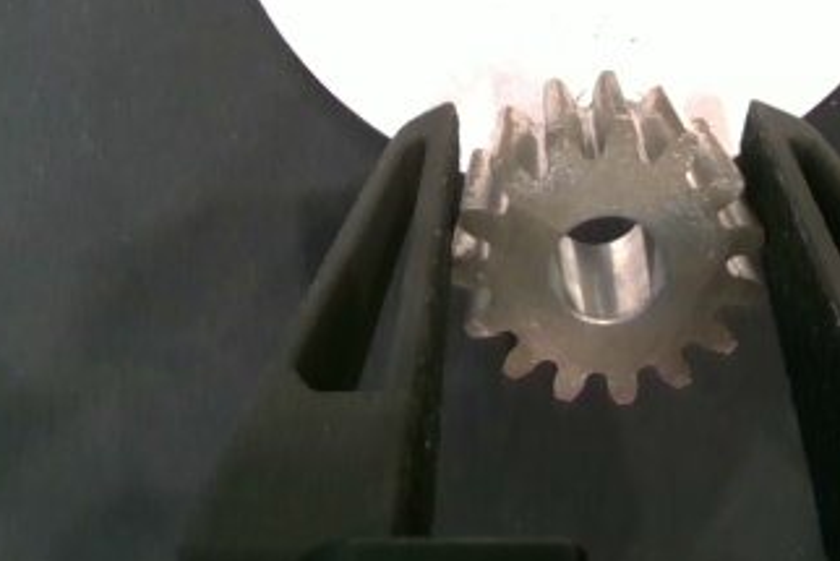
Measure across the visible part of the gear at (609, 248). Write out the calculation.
Real size ≈ 4.2 cm
Edges: (609, 74), (609, 390)
Size in the image = 390 - 74 = 316 px
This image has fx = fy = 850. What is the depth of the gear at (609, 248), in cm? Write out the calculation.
Distance = focal length × real size / size in the image = 850 × 4.2 / 316 = 11.3 cm
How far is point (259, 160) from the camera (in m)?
0.178
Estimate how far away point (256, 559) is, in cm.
6.3
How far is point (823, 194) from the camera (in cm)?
10.1
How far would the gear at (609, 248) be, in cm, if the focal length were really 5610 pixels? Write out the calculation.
Distance = focal length × real size / size in the image = 5610 × 4.2 / 316 = 74.6 cm
